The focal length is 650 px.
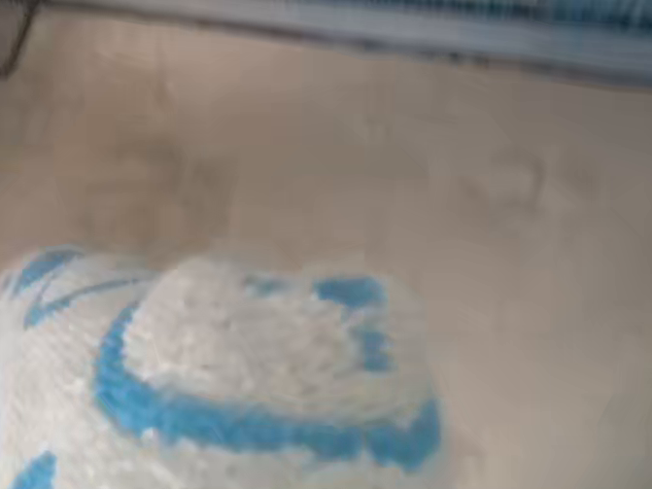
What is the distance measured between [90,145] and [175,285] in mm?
372

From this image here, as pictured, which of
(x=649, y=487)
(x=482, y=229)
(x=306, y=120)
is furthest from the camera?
(x=306, y=120)

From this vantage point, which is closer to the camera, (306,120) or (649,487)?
(649,487)

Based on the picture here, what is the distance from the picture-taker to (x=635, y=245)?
1.218ft

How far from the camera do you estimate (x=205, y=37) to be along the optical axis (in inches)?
17.35

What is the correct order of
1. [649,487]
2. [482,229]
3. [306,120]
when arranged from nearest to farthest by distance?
[649,487] → [482,229] → [306,120]

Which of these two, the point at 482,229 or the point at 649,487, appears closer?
the point at 649,487

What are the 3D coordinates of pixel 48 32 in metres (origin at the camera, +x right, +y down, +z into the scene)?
(-0.193, -0.145, 0.457)

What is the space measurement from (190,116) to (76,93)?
0.09m

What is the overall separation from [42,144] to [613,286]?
32.4cm

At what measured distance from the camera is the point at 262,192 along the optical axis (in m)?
0.40

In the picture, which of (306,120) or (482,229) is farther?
(306,120)

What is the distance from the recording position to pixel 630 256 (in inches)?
14.56

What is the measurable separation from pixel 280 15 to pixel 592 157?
18.8 cm

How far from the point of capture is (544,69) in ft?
1.35

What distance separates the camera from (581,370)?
1.156 feet

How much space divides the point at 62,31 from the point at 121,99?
0.08 meters

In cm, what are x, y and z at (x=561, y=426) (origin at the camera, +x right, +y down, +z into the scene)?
(9.7, 7.8, 34.4)

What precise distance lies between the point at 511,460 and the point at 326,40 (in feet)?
0.78

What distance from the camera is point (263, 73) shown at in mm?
426

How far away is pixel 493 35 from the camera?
435mm

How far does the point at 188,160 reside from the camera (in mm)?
410

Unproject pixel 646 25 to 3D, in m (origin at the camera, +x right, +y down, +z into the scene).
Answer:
(0.147, -0.098, 0.433)
